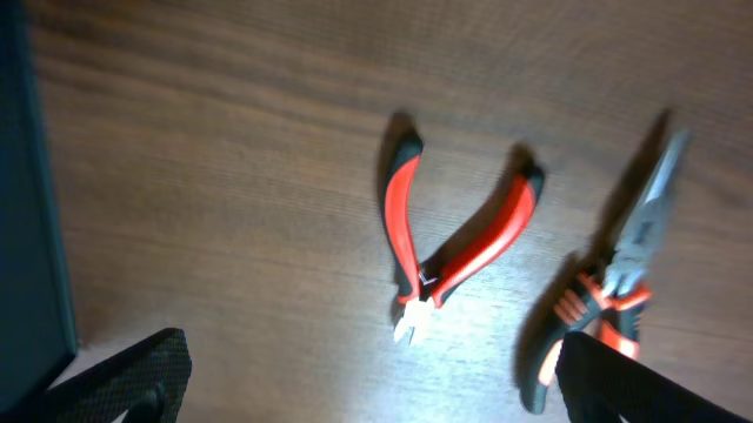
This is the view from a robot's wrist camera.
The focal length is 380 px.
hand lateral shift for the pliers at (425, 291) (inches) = 1.0 to the right
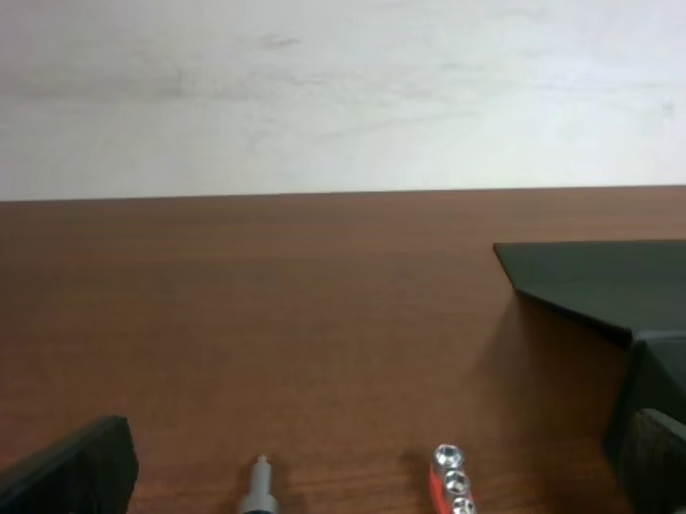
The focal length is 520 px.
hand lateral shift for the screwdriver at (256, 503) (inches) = 2.4 to the left
